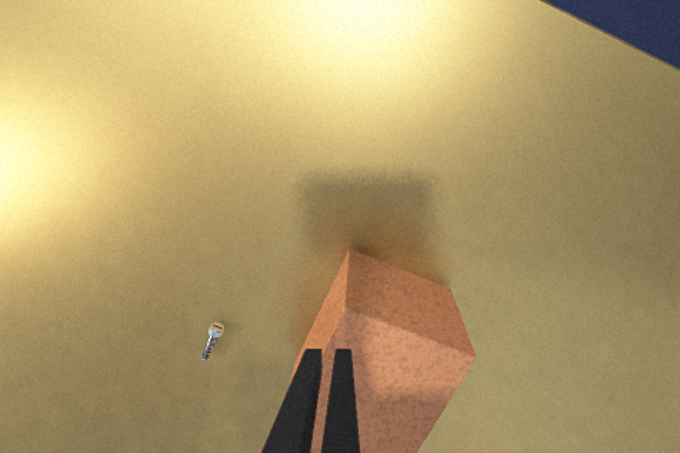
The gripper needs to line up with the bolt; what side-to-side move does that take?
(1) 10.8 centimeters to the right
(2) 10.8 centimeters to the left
2
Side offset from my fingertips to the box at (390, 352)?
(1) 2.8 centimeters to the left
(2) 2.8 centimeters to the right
2
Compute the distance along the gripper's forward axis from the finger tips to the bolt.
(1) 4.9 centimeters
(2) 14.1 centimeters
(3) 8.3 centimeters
2
